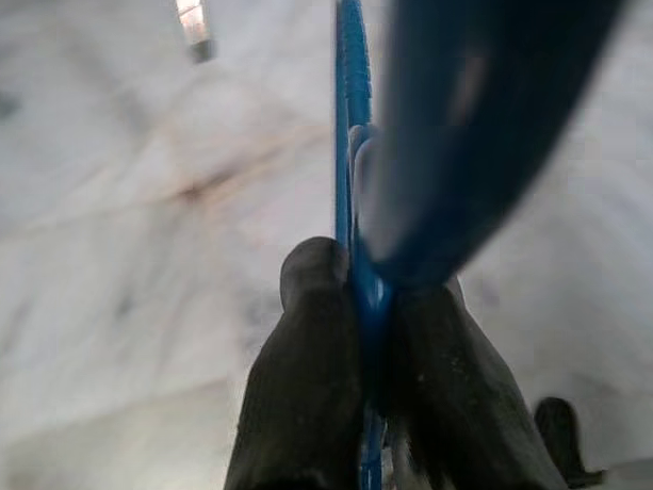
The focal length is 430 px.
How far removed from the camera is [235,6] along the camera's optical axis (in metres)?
0.828

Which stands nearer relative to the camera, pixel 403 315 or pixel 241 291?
pixel 403 315

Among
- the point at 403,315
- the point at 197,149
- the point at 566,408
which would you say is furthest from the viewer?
the point at 197,149

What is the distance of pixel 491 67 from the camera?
0.308ft

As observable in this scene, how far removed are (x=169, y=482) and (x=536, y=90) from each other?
69.3 centimetres

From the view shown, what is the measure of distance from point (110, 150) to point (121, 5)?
29.5 centimetres

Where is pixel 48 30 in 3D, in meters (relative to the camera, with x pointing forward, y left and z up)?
(0.806, 0.528, 0.408)

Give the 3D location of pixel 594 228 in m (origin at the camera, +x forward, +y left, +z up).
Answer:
(0.779, -0.497, 0.030)

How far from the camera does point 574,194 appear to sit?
0.787 m

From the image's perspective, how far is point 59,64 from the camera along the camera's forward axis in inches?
31.31

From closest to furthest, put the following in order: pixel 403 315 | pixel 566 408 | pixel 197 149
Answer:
pixel 403 315, pixel 566 408, pixel 197 149

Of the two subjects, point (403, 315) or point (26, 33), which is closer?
point (403, 315)

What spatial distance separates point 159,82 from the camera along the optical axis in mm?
793

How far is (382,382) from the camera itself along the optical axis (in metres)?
0.072

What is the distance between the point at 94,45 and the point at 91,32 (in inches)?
1.10

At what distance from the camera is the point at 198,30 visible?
80.9 cm

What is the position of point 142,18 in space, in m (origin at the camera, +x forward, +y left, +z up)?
(0.815, 0.355, 0.435)

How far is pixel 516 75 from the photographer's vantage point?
95 millimetres

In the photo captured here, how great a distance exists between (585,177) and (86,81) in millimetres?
952

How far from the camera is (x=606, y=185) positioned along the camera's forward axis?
0.794 m

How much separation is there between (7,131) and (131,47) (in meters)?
0.273

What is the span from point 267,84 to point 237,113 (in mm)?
81

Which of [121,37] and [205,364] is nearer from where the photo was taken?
[205,364]
